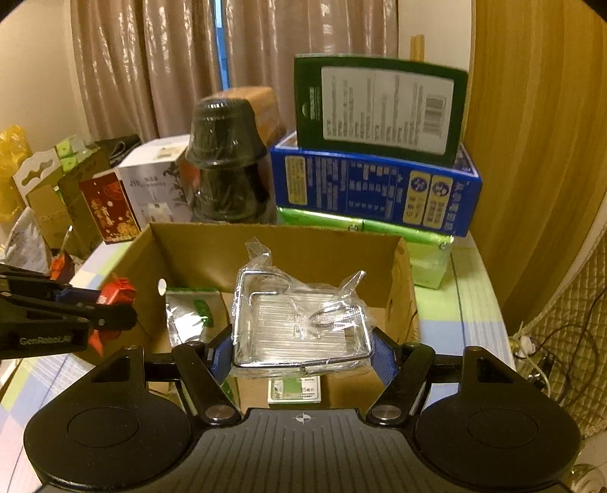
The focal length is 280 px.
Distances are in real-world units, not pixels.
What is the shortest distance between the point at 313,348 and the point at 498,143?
21.84 inches

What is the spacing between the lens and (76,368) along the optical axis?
308 mm

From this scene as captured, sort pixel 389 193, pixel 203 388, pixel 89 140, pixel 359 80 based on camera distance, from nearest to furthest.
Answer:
1. pixel 203 388
2. pixel 359 80
3. pixel 389 193
4. pixel 89 140

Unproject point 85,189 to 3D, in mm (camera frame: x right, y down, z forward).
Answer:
(-420, -142, 418)

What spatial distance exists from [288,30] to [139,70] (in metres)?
0.78

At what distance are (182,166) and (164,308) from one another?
22.2 centimetres

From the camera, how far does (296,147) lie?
353 mm

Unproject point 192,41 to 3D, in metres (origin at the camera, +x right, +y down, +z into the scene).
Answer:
(-0.518, -1.042, 0.963)

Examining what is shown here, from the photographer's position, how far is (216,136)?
33.0 cm

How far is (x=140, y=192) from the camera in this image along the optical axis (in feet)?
1.41

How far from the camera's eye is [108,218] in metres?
0.47

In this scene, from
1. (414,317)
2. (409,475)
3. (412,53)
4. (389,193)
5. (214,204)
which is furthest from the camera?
(412,53)

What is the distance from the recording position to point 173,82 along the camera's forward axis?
111.2 cm

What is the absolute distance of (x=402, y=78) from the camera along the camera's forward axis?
247 millimetres

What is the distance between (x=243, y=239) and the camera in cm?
33.6

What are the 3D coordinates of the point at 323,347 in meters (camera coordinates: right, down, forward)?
(0.009, 0.038, 0.122)

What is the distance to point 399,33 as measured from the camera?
0.83m

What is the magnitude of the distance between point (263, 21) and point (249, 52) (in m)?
0.17

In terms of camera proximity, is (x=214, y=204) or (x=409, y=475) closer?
(x=409, y=475)

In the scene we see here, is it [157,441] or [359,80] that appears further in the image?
[359,80]

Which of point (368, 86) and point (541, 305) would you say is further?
point (541, 305)

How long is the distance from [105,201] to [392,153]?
50.4 cm

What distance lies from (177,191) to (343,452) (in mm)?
458
